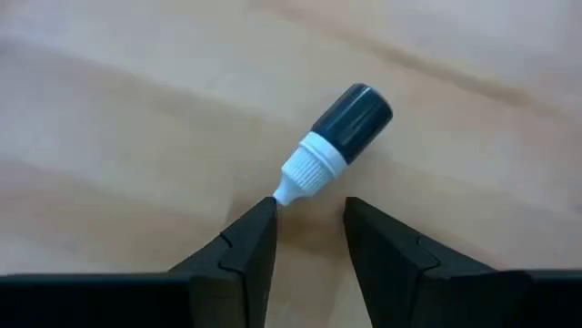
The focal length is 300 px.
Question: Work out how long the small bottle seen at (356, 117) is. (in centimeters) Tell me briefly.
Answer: Probably 4.3cm.

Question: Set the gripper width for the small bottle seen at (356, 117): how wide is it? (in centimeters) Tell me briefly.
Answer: 1.4cm, roughly.

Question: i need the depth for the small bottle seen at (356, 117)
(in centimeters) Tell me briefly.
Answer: Looks like 8.3cm.

